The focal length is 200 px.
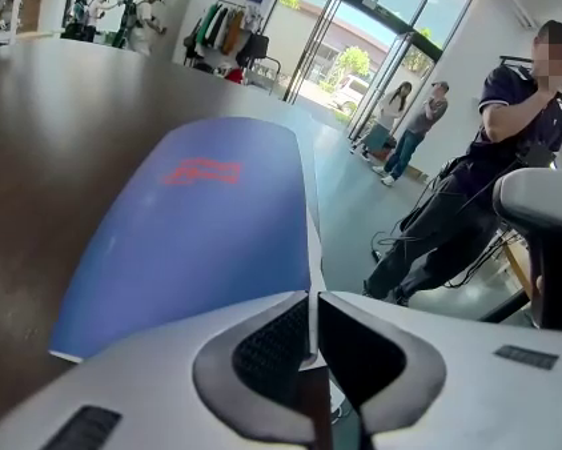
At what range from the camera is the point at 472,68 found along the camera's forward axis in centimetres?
228.6

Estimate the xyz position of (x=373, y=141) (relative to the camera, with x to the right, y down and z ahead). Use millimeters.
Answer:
(1591, -1432, 3035)

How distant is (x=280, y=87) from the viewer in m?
3.537

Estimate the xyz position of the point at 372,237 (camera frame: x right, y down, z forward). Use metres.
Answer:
(0.866, 0.138, 1.805)

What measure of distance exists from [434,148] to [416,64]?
199.5cm

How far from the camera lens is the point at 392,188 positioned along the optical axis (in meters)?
2.887

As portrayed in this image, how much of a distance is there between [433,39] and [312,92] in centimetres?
292.4

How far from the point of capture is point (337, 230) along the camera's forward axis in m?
1.715

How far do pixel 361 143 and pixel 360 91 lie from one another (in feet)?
4.851

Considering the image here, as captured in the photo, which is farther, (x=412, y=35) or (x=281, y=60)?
(x=281, y=60)

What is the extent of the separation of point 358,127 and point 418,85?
178.5 cm

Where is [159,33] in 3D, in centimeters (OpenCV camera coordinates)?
(-231.0, -319.8, 236.7)

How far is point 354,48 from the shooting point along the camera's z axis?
289.4 cm

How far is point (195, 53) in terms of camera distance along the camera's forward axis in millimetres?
2776

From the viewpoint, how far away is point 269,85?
3369 mm

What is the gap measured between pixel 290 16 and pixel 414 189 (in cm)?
418.9

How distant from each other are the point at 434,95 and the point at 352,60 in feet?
7.041

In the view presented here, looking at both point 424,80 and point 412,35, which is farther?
point 424,80

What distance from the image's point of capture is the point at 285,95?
11.587 ft

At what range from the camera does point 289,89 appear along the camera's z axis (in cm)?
343.0
